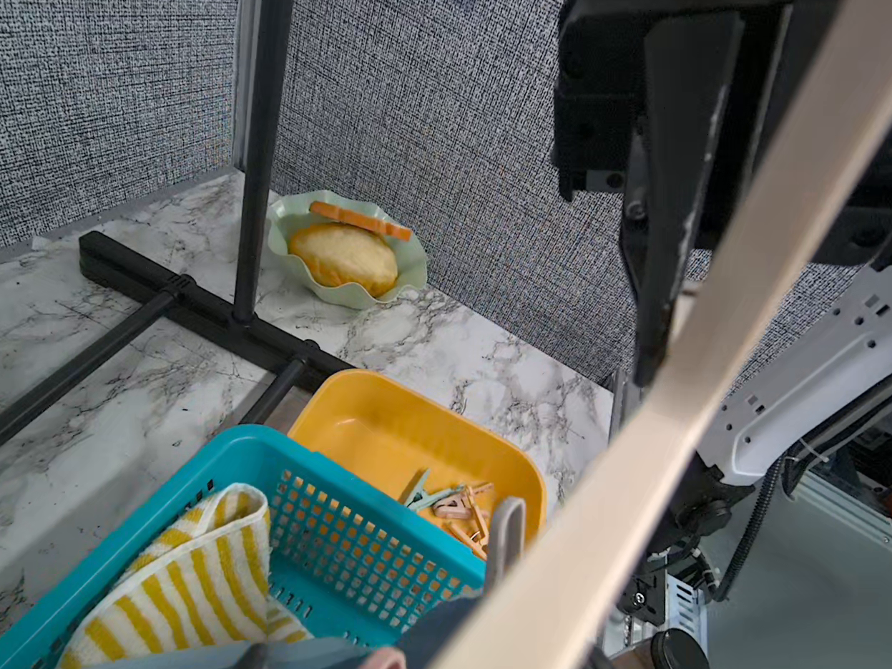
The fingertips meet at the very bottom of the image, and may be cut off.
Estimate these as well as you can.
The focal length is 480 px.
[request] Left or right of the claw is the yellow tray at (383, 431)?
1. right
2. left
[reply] 2. left
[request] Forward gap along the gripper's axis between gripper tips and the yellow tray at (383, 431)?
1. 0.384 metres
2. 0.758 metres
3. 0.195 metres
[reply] 1. 0.384 metres
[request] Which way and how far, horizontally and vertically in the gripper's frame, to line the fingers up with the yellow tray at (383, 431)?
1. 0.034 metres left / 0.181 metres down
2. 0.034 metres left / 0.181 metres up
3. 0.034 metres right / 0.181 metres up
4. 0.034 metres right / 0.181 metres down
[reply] 1. 0.034 metres left / 0.181 metres down
